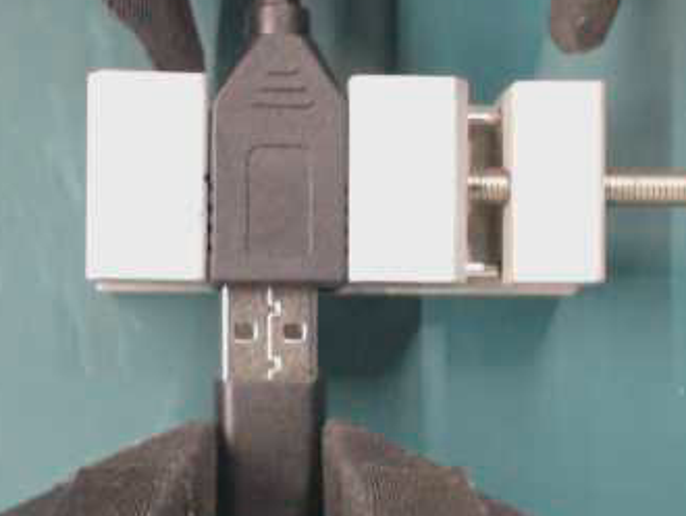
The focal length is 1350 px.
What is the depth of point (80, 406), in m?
0.182
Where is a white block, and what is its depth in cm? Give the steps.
Position in the image: (144, 115)
Opposite edges: (146, 71), (146, 281)
Size in pixels = 281 - 71 = 210 px
Actual size ~ 2.4 cm
Distance = focal length * actual size / size in pixels = 1350 * 2.4 / 210 = 15.4 cm
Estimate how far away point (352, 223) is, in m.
0.157
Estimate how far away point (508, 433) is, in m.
0.186
